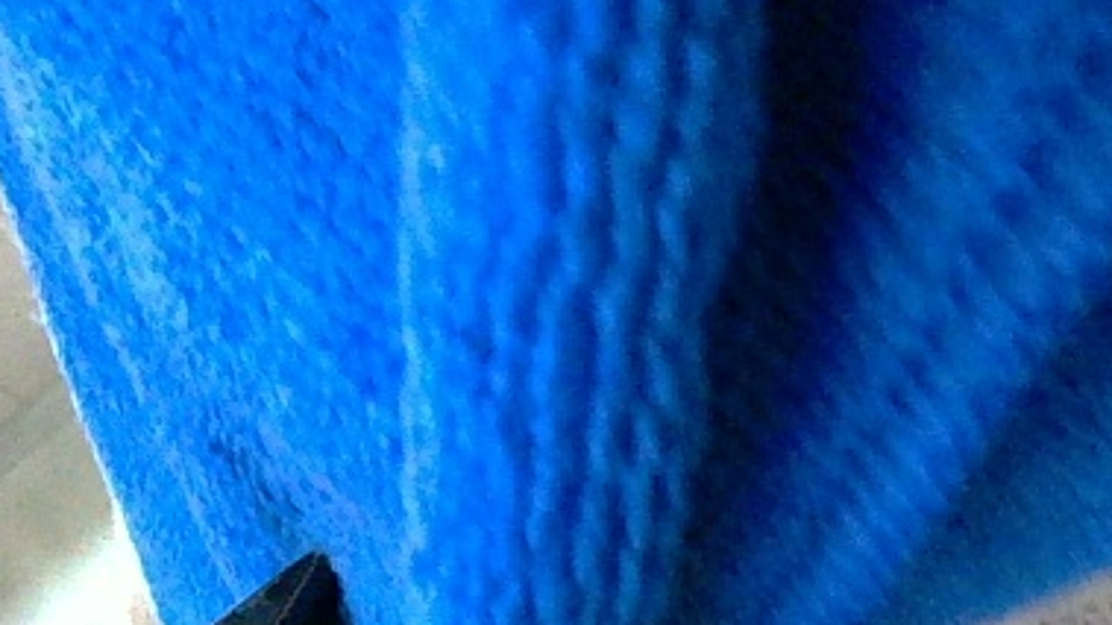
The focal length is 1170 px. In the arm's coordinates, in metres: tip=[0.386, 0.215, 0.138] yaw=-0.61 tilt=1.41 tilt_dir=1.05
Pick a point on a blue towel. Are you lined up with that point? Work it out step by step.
Blue towel: pixel (893, 300)
Going straight down, the gripper lands at: (805, 590)
Gap right in the picture ≈ 0.021 m
Gap up in the picture ≈ -0.013 m (measured in the arm's xy plane; from this camera angle, the point appears above the landing spot)
Picture right, in the arm's axes = (cos(yaw), sin(yaw)) = (cos(-0.61), sin(-0.61)) = (0.820, -0.573)
Picture up, in the arm's axes = (-sin(yaw), cos(yaw)) = (0.573, 0.820)
Move = gap right · picture right + gap up · picture up = 0.021 · (0.820, -0.573) + (-0.013) · (0.573, 0.820) = (0.010, -0.023) m
Target = tip + move = (0.386, 0.215) + (0.010, -0.023) = (0.396, 0.192) m
Length of the move = √(0.010² + (-0.023)²) = 0.025 m
Lined up (within 0.02 m)? 0.025 ≥ 0.02, so no
